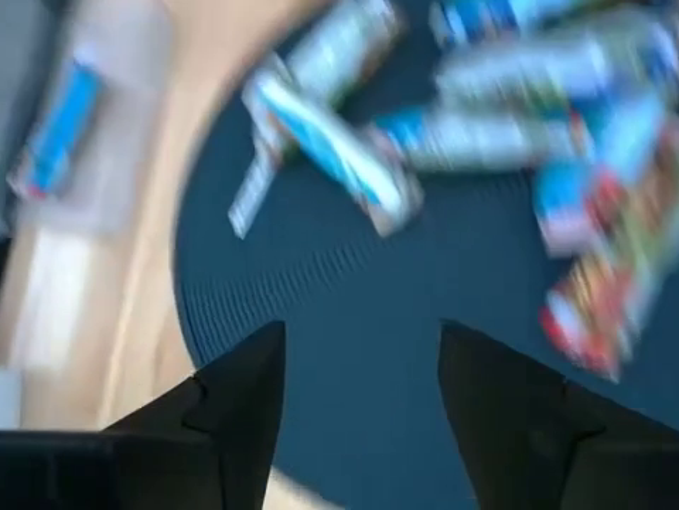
Prompt: What's the camera depth reading for point column 169, row 293 (centimeters)? Format: JSON
Response: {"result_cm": 34.1}

Prompt: camera to point column 584, row 230 distance pls
(in centimeters) Format: JSON
Response: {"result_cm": 25.1}

Prompt: Work out how far point column 214, row 78 is from the camera's viewpoint. (in centimeters) Format: JSON
Response: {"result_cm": 36.8}

Prompt: point column 541, row 189 further than 60 cm from cam
Format: JSON
Response: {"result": false}

Prompt: Looking at this photo, is point column 123, row 262 or point column 500, row 315 farther from where the picture was taken? Format: JSON
Response: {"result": "point column 123, row 262"}

Prompt: Please determine how far apart point column 123, row 262 and point column 541, row 189 are. (in centimeters) Format: JSON
Response: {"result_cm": 30.7}

Prompt: What distance is point column 129, row 301 from the camera at (centimeters)? Format: JSON
Response: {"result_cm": 35.0}

Prompt: What is the true 3D distance from point column 500, row 315 to point column 169, row 293 (centimeters)? Format: JSON
Response: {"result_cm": 23.4}

